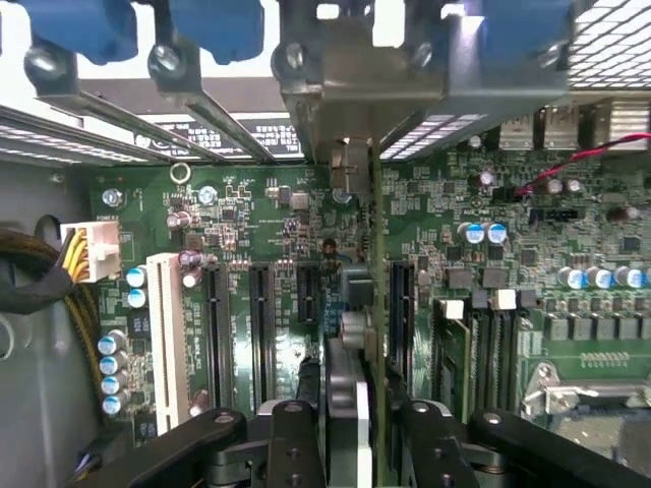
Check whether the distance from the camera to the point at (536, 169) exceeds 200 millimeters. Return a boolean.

false

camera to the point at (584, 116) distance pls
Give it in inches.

6 inches

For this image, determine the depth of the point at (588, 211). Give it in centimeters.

18 centimeters

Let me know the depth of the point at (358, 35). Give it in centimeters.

6 centimeters

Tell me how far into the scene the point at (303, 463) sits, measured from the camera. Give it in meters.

0.08 meters

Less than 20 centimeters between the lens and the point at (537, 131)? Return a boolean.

true

